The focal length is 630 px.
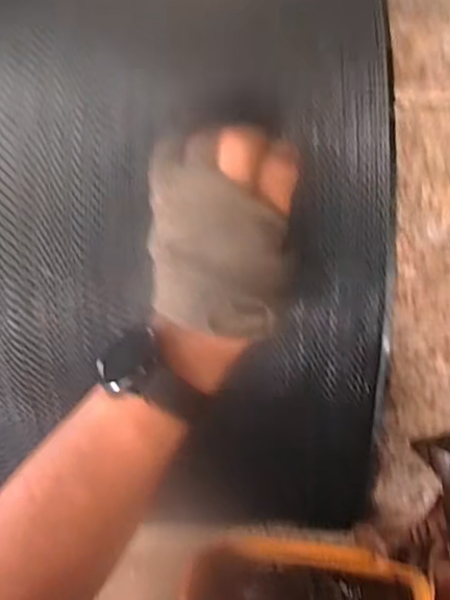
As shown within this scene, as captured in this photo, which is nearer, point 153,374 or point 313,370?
point 153,374

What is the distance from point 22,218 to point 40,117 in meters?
0.07

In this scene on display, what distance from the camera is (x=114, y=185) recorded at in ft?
1.50

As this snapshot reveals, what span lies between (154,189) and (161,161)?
1.7 cm

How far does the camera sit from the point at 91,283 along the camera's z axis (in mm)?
464

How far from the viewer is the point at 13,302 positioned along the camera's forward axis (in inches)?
18.35

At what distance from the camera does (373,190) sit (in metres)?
0.44

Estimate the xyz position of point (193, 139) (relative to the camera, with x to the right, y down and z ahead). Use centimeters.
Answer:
(-1.9, -9.6, 38.5)

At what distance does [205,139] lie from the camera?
38.1 centimetres

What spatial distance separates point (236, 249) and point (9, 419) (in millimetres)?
250

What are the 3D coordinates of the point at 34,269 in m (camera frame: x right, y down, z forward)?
(-0.137, -0.022, 0.462)

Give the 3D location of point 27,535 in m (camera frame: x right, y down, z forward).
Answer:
(-0.110, 0.132, 0.351)

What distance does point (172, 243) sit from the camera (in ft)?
1.28

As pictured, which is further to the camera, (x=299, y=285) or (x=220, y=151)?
(x=299, y=285)

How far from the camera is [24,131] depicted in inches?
18.22

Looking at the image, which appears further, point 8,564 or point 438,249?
point 438,249

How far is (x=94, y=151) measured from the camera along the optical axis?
18.12 inches

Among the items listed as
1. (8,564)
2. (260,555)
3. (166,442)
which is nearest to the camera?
(8,564)

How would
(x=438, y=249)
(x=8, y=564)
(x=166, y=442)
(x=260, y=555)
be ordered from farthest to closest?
(x=260, y=555) > (x=438, y=249) > (x=166, y=442) > (x=8, y=564)

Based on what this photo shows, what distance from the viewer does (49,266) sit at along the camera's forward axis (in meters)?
0.46

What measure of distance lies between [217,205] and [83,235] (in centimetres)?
12.9

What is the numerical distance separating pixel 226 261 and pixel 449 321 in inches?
7.05

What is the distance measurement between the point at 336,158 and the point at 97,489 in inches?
10.61
